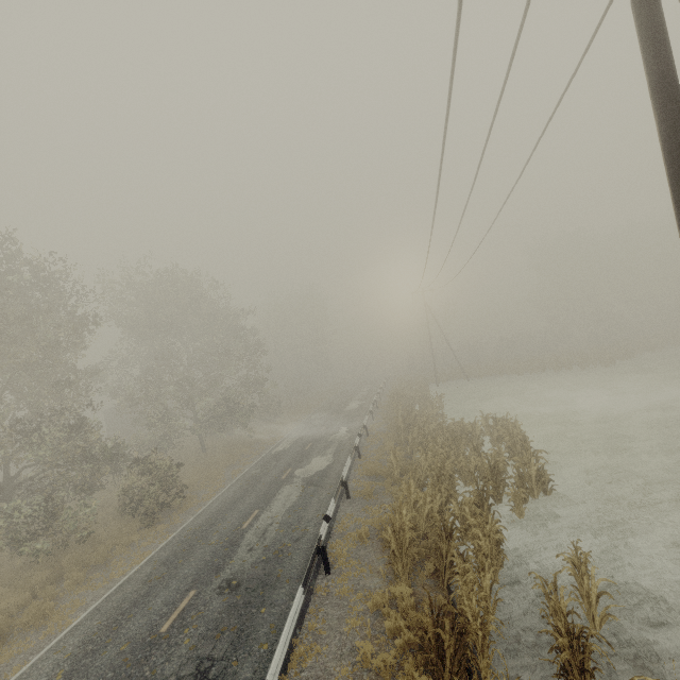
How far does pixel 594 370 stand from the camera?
1325 inches

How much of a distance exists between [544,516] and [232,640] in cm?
1045

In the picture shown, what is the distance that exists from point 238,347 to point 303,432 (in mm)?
9371

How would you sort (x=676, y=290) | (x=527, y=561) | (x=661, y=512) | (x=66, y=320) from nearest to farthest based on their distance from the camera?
(x=527, y=561) < (x=661, y=512) < (x=66, y=320) < (x=676, y=290)

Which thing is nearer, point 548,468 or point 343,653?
point 343,653

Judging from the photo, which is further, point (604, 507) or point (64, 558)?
point (64, 558)

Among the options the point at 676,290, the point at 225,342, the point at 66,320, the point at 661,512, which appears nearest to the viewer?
the point at 661,512

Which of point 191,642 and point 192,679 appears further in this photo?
point 191,642

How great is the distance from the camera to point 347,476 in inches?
709

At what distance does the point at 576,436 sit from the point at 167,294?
94.4ft

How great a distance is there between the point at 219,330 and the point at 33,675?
2357 centimetres

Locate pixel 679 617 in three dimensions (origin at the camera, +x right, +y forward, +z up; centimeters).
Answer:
(728, 729, -596)

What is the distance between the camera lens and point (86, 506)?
1558 centimetres

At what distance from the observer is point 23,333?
1620cm

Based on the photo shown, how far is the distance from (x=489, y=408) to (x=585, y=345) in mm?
29794

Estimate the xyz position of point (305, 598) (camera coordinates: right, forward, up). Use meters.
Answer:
(-0.96, 9.48, -7.22)

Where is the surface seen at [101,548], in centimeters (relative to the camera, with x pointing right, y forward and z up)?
(-997, 1421, -873)

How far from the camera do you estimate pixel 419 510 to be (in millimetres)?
11695

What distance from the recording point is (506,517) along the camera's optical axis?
40.0 ft

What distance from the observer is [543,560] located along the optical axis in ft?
31.9

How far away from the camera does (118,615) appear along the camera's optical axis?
10.2m

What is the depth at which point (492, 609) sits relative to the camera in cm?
797
